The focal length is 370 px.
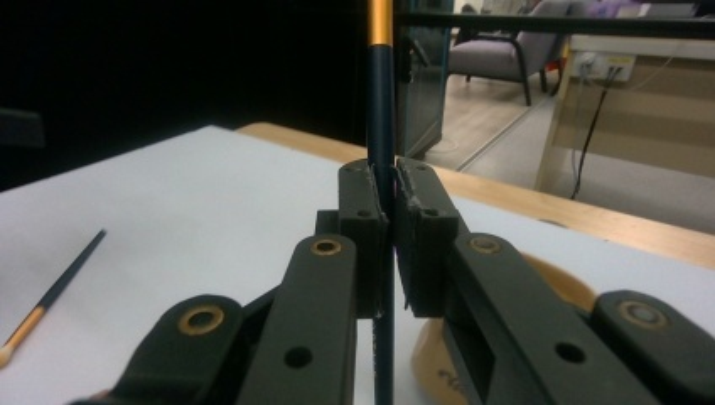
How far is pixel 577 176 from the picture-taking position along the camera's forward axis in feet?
4.696

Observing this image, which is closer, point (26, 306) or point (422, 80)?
point (26, 306)

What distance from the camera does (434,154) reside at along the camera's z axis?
2218 mm

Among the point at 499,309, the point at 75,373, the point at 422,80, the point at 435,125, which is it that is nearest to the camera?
the point at 499,309

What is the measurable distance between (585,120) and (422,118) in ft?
2.632

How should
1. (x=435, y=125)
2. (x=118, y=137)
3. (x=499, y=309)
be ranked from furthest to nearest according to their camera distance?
(x=435, y=125), (x=118, y=137), (x=499, y=309)

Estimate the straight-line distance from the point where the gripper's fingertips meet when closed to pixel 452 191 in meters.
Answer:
0.367

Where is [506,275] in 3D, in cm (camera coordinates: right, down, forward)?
(2.7, 1.3, 6.5)

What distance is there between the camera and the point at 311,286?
63mm

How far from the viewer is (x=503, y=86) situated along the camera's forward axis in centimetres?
361.0

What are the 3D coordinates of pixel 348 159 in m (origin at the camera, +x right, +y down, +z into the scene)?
(-0.013, -0.063, 0.546)

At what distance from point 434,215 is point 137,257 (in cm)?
33.7

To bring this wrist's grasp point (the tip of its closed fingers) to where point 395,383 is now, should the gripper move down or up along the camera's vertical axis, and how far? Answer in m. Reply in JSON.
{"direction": "down", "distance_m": 0.103}

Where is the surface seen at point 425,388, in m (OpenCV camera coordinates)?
(0.039, 0.106, 0.207)

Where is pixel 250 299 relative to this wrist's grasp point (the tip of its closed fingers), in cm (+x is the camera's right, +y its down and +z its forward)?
(-9.2, 6.9, 17.3)

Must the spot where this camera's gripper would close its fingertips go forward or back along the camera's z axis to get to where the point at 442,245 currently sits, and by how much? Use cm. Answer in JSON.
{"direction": "back", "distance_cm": 3.4}

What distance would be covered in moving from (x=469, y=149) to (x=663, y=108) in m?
1.134

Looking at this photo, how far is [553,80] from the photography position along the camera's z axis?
3.402 meters

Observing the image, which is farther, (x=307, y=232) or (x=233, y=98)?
(x=233, y=98)

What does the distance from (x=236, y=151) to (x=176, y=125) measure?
931 millimetres

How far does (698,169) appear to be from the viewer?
1196mm

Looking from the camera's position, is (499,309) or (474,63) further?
(474,63)

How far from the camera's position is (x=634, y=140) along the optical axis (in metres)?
1.260

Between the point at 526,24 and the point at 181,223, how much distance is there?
97.7 cm

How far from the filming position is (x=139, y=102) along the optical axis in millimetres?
1185

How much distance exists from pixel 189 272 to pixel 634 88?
1.448m

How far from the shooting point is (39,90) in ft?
3.141
